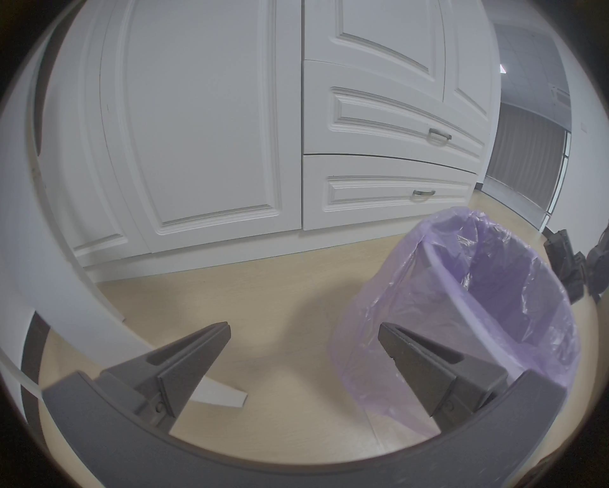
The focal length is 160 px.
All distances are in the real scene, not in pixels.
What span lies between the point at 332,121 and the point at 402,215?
14.36 inches

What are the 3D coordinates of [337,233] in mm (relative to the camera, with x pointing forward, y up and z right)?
(464, 30, 96)

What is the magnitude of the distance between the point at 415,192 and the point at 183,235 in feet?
2.125

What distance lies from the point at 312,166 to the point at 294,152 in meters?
0.048

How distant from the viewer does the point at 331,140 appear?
0.979 feet

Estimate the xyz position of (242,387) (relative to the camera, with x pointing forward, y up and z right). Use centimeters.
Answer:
(20.4, -23.1, -9.9)

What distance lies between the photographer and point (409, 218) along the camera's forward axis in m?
0.507

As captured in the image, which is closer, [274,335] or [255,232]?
[274,335]

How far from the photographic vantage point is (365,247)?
0.494m

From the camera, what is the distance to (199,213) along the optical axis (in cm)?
31.9

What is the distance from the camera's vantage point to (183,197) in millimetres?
286

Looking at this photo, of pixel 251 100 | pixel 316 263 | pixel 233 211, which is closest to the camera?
pixel 251 100

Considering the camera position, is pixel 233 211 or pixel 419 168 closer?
pixel 233 211

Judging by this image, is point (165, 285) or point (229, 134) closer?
point (229, 134)

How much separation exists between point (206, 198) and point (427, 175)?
60.2cm

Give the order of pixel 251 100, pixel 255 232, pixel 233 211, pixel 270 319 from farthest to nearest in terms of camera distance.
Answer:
pixel 255 232 > pixel 233 211 > pixel 270 319 > pixel 251 100

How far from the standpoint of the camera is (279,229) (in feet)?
1.302

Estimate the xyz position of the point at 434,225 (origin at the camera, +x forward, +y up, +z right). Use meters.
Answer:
(0.131, 0.018, 0.125)

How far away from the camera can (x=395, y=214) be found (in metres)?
0.470

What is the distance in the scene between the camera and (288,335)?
11.15 inches

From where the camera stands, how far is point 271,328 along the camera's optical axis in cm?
29.5

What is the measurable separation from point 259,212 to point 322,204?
149mm

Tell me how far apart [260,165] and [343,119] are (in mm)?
190
